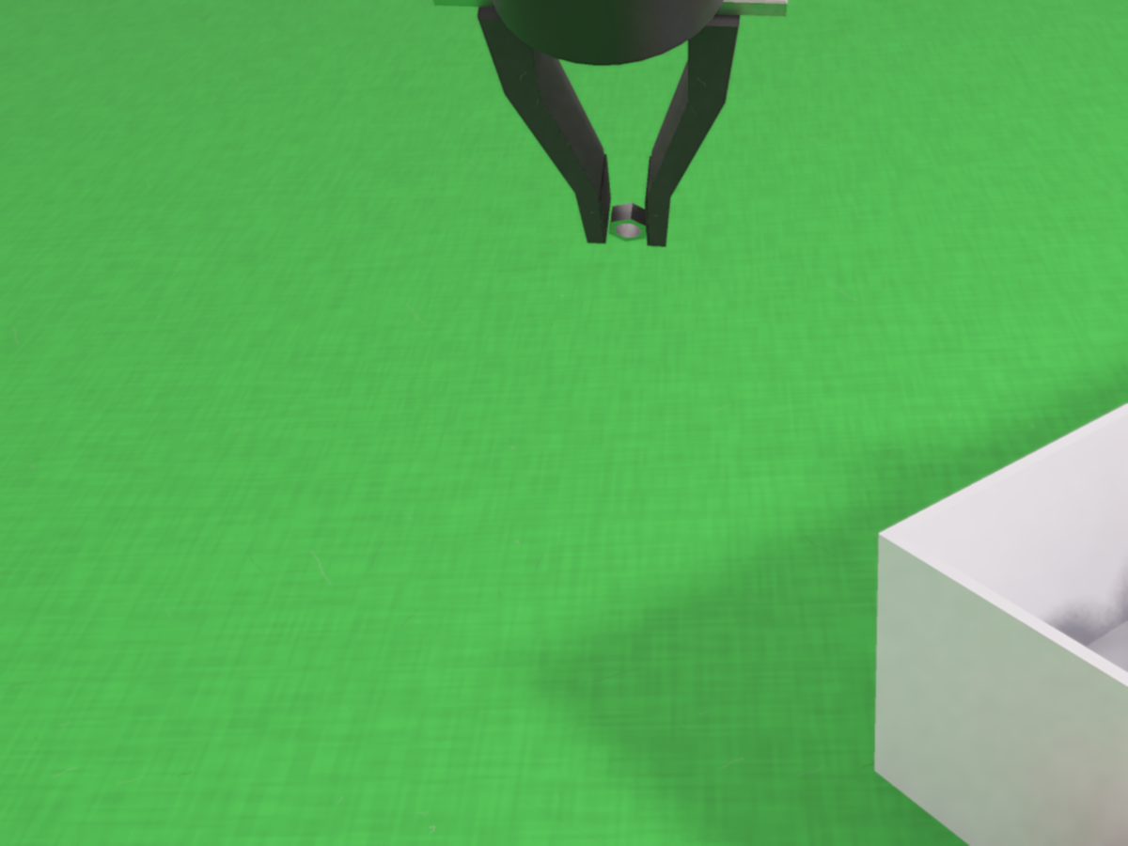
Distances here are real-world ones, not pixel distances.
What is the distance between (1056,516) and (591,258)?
53.4 cm

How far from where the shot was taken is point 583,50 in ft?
1.194

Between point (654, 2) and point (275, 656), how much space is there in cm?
44.2

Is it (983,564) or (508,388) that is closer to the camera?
(983,564)

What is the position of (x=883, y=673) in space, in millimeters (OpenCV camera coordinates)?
(125, 98, 567)

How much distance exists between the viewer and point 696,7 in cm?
36.1

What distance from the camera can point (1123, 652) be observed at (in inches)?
25.20

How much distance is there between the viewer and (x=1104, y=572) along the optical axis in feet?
2.068

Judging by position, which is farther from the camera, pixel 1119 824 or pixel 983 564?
pixel 983 564

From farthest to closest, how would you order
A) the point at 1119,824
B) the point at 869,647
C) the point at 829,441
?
the point at 829,441, the point at 869,647, the point at 1119,824

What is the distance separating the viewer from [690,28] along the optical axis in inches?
14.43

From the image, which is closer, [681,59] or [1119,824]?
[1119,824]

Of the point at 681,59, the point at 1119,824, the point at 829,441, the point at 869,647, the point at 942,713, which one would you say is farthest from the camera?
the point at 681,59

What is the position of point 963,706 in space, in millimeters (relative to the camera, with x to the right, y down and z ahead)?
(147, 104, 531)

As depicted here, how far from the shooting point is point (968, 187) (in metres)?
1.112

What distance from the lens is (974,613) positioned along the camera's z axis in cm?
50.6

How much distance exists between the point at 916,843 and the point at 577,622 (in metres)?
0.201

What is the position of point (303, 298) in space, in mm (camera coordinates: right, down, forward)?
(-190, -91, 1054)

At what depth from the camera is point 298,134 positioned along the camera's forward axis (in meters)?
1.376

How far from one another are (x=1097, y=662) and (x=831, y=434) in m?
0.366

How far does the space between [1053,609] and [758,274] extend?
1.459ft

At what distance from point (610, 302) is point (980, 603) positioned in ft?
1.744

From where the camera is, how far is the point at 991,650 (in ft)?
1.659
